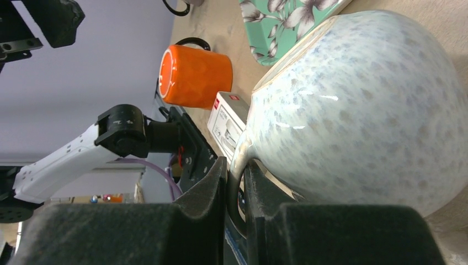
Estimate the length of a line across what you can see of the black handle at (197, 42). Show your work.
Real span ≈ 4.7 cm
Endpoints: (180, 39), (209, 45)
Span in pixels = √((209 − 180)² + (45 − 39)²) = 30 px
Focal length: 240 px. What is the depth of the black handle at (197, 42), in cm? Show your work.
Distance = focal length × real span / span in pixels = 240 × 4.7 / 30 = 37.6 cm
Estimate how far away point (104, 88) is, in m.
0.65
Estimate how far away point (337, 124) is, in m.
0.08
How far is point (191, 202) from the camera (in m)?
0.08
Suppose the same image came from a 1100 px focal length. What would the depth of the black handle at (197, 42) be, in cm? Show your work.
Distance = focal length × real span / span in pixels = 1100 × 4.7 / 30 = 172.3 cm
